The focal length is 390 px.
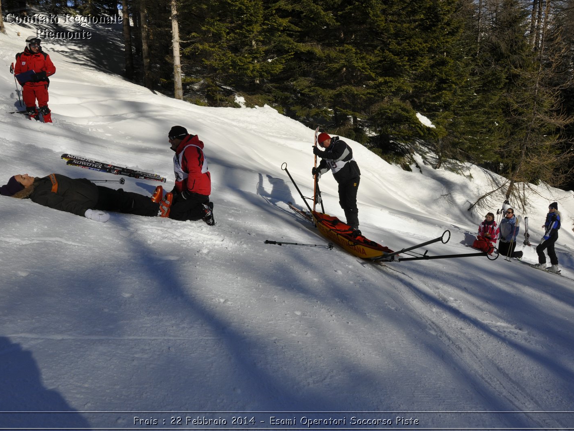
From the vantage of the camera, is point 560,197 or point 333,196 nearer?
point 333,196

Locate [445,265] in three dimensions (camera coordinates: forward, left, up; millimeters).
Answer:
(6433, -2594, -817)

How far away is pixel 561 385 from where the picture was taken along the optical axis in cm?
342

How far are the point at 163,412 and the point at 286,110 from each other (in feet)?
71.1

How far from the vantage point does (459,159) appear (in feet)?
72.1

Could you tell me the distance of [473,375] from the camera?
3.32 m

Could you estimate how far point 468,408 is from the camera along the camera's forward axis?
2.77 m

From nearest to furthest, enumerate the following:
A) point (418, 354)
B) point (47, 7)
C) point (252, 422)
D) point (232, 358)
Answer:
1. point (252, 422)
2. point (232, 358)
3. point (418, 354)
4. point (47, 7)

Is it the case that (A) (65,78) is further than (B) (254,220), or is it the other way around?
(A) (65,78)

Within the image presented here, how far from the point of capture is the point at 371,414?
7.97 ft

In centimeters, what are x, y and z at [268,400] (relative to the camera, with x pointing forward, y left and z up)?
(234, 11, -111)

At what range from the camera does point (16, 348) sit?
2.23 metres

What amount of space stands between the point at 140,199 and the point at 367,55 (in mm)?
16453

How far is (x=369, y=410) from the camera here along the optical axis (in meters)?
2.46

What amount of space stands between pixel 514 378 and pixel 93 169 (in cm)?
673

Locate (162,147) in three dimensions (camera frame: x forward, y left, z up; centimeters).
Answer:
(952, 309, 168)

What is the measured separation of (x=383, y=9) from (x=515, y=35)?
389 inches

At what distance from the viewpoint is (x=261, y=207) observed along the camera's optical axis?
7.45m

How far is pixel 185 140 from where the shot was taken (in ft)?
17.0

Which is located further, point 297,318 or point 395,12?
point 395,12

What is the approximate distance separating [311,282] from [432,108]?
62.7 feet

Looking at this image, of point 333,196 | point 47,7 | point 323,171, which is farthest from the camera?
point 47,7

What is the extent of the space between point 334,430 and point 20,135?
7.88 meters
